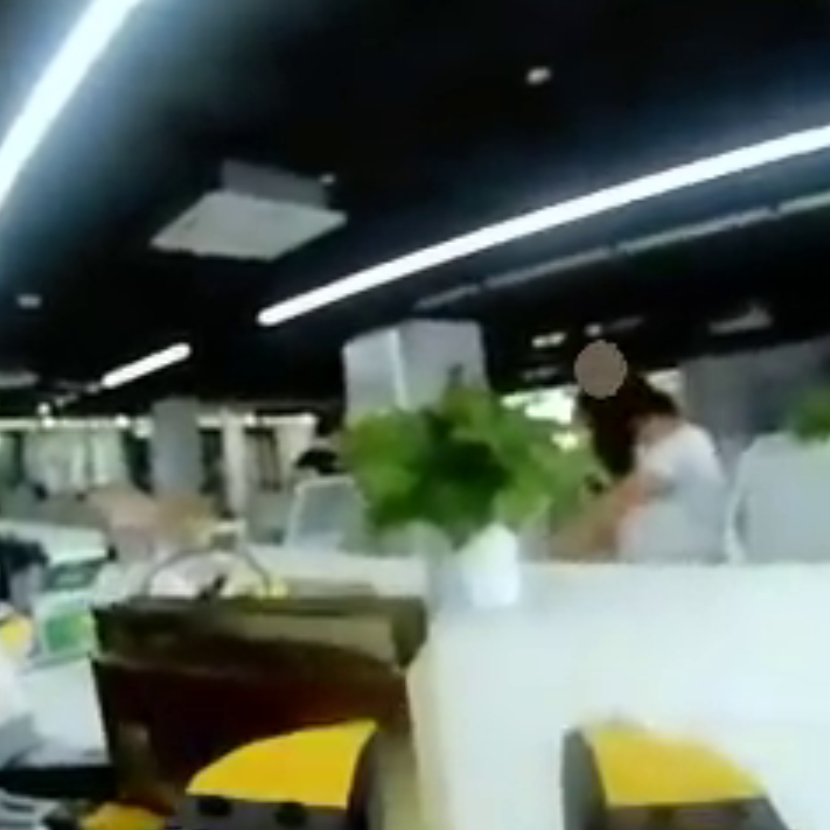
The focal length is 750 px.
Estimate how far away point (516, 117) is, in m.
3.67
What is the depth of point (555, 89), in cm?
343.7
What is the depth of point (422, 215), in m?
4.62
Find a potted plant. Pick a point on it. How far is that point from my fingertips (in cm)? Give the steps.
Where the fingertips would meet: at (520, 702), depth ≈ 12.8 cm
Potted plant: at (467, 467), depth ≈ 97.5 cm
Ahead = object depth − fingertip depth = 97.5 − 12.8 = 84.7 cm
Right of the fingertips ≈ 0.1 cm
Down from the fingertips ≈ 3.4 cm
Distance = √(ahead² + right² + down²) = √(84.7² + 0.1² + 3.4²) = 84.8 cm
